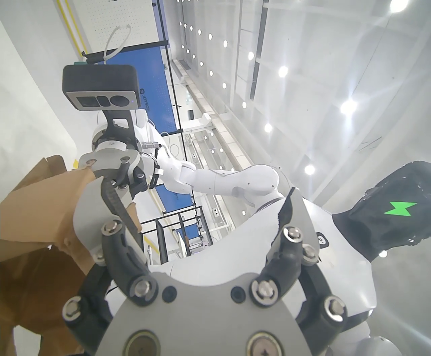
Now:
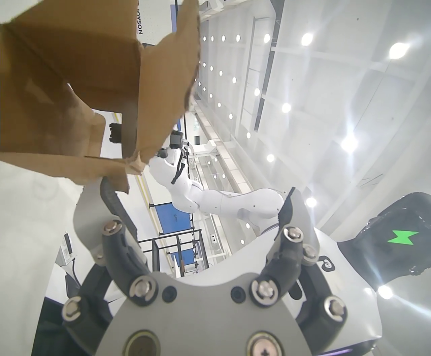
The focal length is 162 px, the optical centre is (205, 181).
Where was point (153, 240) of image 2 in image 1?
[156, 220]
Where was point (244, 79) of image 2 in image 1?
[236, 42]
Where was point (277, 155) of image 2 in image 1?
[274, 124]
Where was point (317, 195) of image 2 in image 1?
[316, 162]
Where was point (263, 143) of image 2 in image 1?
[259, 112]
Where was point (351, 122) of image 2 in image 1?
[350, 84]
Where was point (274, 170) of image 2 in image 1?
[272, 140]
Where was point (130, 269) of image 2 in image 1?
on the gripper
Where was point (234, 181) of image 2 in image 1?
[232, 155]
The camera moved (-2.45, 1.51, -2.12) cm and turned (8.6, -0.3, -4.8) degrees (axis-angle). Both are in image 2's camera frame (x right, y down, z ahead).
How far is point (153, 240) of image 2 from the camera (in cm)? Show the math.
Same point in image 1: (156, 220)
Lens distortion: small
Without the rotation = (156, 220) rotated by (-8.6, 0.3, 4.8) degrees = (150, 242)
Parallax in x = 150 - 153 = -3 px, too small to triangulate
Depth by eye ≈ 223.1 cm
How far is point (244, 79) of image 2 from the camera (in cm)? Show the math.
Same point in image 1: (236, 42)
Lens distortion: too large to triangulate
Depth by eye ≈ 549.9 cm
